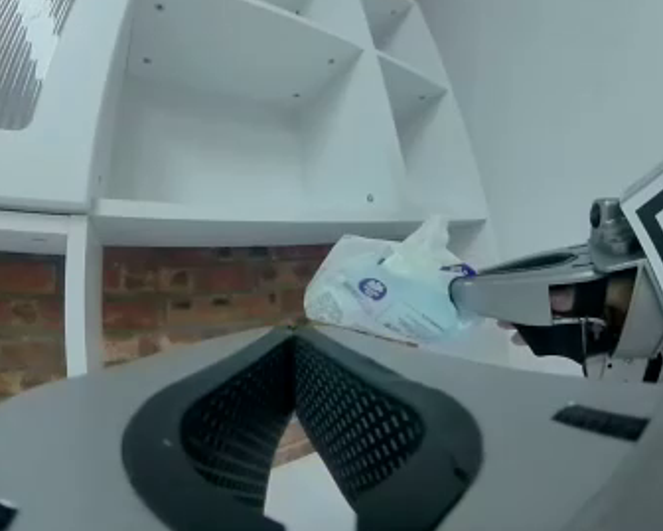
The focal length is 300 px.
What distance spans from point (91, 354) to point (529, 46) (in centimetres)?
121.7

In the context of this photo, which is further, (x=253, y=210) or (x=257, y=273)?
(x=257, y=273)

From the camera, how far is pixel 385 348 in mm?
106

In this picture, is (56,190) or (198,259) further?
(198,259)

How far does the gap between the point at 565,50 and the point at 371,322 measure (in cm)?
99.6

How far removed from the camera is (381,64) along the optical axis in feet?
1.586

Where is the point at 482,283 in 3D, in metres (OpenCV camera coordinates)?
(0.103, 0.016, 0.203)

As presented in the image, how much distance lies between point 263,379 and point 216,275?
0.511 meters

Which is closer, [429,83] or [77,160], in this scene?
[77,160]

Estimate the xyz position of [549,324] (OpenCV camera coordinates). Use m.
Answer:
(0.134, 0.043, 0.173)

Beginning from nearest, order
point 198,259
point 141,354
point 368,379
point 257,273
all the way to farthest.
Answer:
point 368,379 → point 141,354 → point 198,259 → point 257,273

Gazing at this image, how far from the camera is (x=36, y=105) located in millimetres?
151

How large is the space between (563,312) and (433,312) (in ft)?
0.291

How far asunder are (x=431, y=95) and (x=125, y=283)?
767 millimetres

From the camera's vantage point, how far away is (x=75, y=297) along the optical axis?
18.8cm

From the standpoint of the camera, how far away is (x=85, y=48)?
16.7cm

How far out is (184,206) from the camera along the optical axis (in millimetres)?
255

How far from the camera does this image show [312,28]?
369 millimetres

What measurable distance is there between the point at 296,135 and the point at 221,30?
0.305m

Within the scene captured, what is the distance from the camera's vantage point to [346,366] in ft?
0.298

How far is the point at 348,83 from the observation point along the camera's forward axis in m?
0.485

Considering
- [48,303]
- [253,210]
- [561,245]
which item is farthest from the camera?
[561,245]

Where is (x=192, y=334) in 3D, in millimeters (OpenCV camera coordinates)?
(-253, 139, 537)
